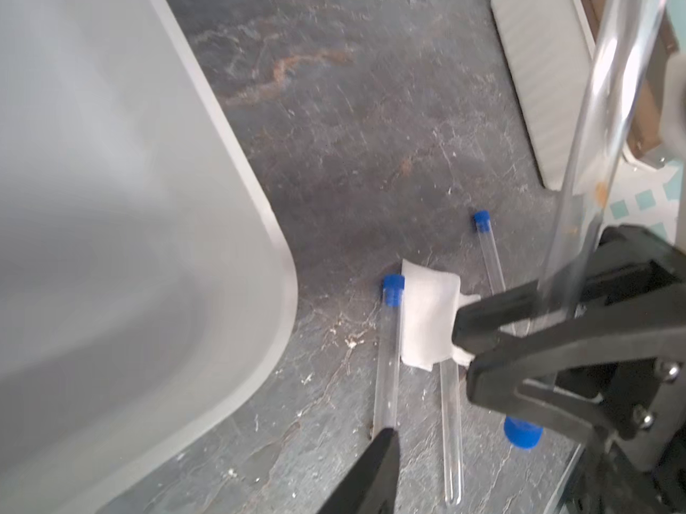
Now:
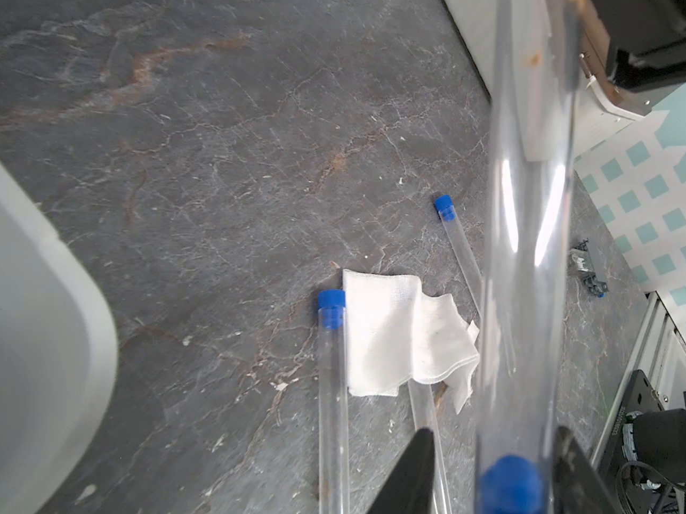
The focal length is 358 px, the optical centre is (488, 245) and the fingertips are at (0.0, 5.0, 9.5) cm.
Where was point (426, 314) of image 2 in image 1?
[460, 308]
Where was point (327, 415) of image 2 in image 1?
[382, 375]
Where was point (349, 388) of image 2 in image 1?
[401, 356]
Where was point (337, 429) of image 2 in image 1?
[388, 387]
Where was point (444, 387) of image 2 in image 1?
[464, 372]
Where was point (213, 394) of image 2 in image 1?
[307, 340]
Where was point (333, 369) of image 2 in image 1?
[389, 339]
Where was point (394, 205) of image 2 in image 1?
[443, 212]
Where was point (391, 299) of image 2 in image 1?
[436, 290]
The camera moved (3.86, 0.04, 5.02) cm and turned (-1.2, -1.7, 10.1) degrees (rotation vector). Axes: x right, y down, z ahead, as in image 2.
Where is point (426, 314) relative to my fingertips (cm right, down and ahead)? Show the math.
Match in image 1: (460, 308)
Lens distortion: small
With the camera's turn undone = (460, 308) rotated by (1.2, 1.7, -10.1) degrees = (481, 303)
Shift in x = 481 - 426 = 55 px
Pixels from centre = 481 - 488 = -7 px
Depth = (focal length · move right - pixels from centre · move ahead) / shift = (358 · 3.86 - (-7) · 5.02) / 55 = (1381.88 - (-35.14)) / 55 = 1417.02 / 55 = 25.8 cm
Right of the camera ≈ -4.5 cm
Down from the camera ≈ 4.7 cm
From the fingertips = (right, down, depth) - fingertips = (-4.5, 4.7, 25.8) - (0.0, 5.0, 9.5) = (-4.5, -0.3, 16.3) cm
Between the fingers? no
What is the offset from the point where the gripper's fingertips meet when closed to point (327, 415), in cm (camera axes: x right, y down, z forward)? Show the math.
Match in image 1: (382, 375)
Lens distortion: small
With the camera's turn undone = (382, 375) rotated by (1.2, 1.7, -10.1) degrees = (418, 381)
Shift in x = 418 - 327 = 91 px
Pixels from centre = 418 - 488 = -70 px
Depth = (focal length · move right - pixels from centre · move ahead) / shift = (358 · 3.86 - (-70) · 5.02) / 91 = (1381.88 - (-351.4)) / 91 = 1733.28 / 91 = 19.0 cm
Right of the camera ≈ -8.6 cm
Down from the camera ≈ 8.5 cm
From the fingertips = (right, down, depth) - fingertips = (-8.6, 8.5, 19.0) - (0.0, 5.0, 9.5) = (-8.6, 3.5, 9.5) cm
Between the fingers? no
